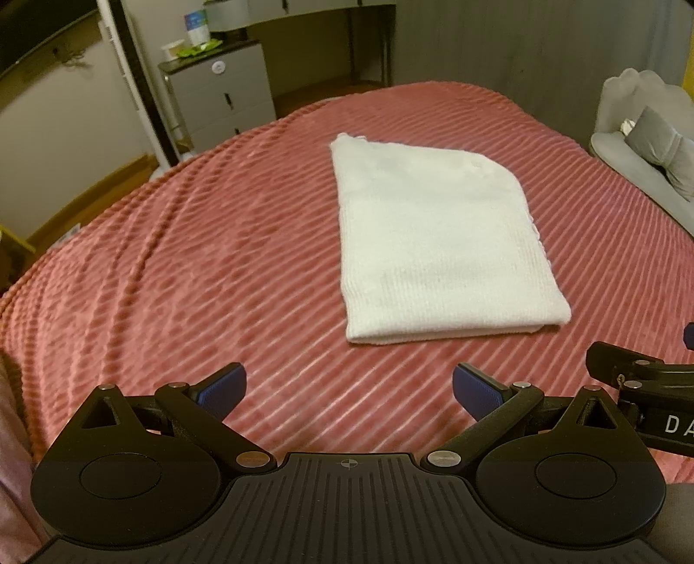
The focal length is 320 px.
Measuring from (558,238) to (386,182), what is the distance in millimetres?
225

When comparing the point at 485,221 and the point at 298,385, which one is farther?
the point at 485,221

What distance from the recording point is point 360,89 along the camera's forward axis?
5.379 ft

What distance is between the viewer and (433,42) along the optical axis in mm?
1106

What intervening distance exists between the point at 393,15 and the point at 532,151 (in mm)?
1308

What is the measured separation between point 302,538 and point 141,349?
30.3cm

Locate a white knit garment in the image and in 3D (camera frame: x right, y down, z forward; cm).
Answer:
(443, 243), at (10.3, -4.1, 31.9)

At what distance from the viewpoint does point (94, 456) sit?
4.6cm

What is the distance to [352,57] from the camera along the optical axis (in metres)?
1.565

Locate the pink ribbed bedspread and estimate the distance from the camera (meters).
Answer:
(194, 260), 0.331 meters

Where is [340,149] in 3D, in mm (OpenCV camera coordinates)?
(-2, -182, 413)

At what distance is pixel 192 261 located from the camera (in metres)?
0.330

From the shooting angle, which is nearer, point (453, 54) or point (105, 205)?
point (453, 54)

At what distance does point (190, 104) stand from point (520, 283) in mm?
1298

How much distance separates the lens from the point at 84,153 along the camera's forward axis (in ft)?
3.847

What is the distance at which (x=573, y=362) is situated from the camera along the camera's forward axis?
23.8 cm

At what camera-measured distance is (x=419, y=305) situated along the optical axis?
0.895 ft

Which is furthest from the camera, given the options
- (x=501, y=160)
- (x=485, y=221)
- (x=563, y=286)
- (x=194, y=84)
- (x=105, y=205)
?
(x=105, y=205)

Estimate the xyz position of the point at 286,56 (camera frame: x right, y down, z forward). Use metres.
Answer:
(-0.291, -1.186, 1.371)
